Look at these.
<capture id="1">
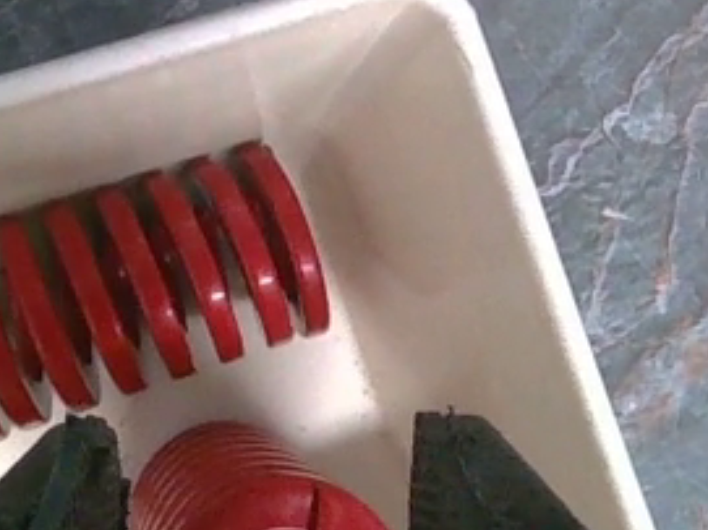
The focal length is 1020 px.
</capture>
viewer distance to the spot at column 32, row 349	0.14 meters
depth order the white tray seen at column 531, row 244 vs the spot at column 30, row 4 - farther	the spot at column 30, row 4
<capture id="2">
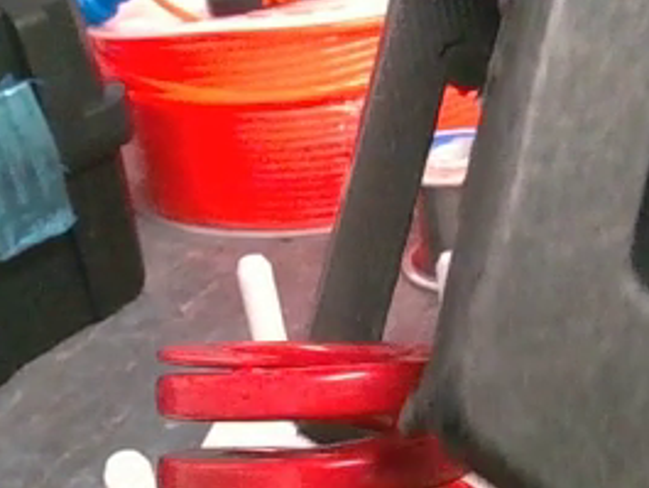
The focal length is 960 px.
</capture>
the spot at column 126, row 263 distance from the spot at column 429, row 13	0.38 meters
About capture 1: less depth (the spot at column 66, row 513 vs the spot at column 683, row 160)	the spot at column 66, row 513
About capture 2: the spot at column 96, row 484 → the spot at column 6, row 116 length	0.17 meters
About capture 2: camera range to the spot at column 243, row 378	0.08 meters
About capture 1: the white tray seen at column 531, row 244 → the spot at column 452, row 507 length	0.03 meters
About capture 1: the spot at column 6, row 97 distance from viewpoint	0.09 meters
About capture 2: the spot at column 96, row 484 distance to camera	0.39 meters
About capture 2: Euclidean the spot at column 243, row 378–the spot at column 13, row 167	0.38 meters
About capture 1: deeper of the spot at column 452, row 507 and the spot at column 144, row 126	the spot at column 144, row 126
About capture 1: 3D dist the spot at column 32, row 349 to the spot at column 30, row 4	0.06 meters
